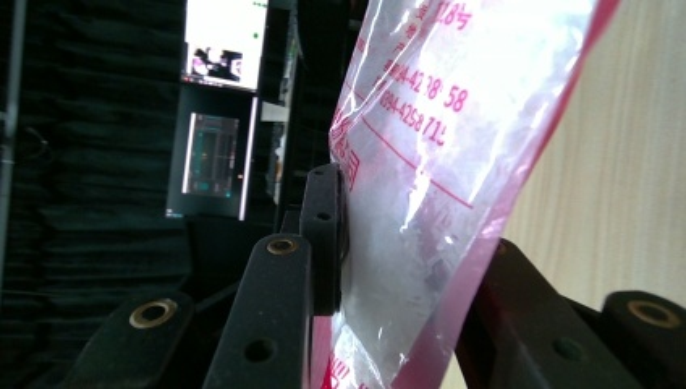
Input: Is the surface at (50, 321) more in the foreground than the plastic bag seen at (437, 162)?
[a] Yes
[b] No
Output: [b]
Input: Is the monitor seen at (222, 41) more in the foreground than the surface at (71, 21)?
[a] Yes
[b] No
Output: [a]
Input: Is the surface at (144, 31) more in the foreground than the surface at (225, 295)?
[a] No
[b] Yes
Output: [a]
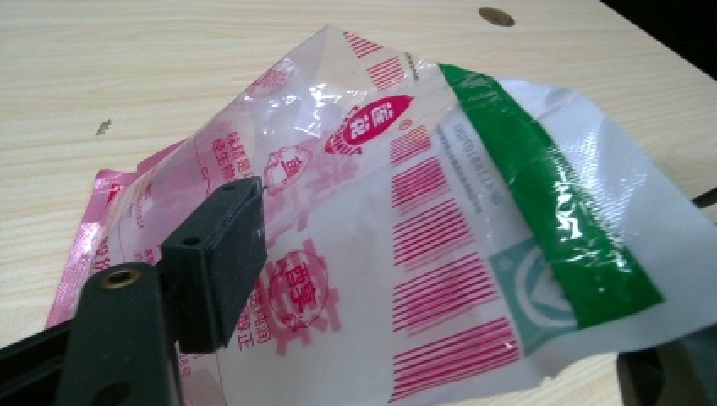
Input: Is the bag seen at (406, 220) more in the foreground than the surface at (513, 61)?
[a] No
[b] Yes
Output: [b]
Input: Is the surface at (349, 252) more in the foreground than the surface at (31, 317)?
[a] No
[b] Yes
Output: [b]
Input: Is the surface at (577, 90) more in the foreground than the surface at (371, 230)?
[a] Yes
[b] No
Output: [b]
